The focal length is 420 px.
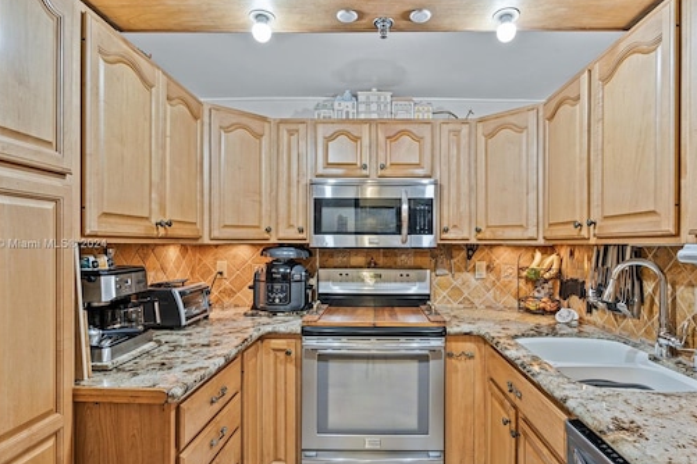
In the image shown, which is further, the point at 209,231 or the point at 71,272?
the point at 209,231

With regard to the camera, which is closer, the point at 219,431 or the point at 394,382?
the point at 219,431

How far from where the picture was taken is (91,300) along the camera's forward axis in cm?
143

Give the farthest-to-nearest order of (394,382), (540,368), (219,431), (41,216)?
(394,382) → (219,431) → (540,368) → (41,216)

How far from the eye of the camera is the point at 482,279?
108 inches

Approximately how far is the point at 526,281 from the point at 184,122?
7.37 feet

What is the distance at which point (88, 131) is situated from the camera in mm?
1404

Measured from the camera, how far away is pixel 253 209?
2.50 m

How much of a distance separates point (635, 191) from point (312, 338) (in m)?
1.57

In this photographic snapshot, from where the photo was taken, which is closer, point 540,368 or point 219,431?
point 540,368

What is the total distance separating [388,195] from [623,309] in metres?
1.34

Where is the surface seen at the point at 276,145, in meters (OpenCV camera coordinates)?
(-0.43, -0.52, 2.55)

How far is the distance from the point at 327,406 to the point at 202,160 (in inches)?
58.2

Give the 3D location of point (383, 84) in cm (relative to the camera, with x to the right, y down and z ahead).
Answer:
(23, -95, 270)

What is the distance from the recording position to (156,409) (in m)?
1.29

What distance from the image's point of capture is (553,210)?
2096 mm

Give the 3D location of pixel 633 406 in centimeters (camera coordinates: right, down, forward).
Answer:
(77, 47, 106)

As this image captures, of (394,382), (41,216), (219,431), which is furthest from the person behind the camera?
(394,382)

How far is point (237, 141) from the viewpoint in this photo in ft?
8.07

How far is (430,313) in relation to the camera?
2436mm

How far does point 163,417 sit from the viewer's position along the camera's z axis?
1.29 meters

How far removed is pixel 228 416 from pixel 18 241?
1.06 m

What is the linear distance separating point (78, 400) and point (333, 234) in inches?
58.4
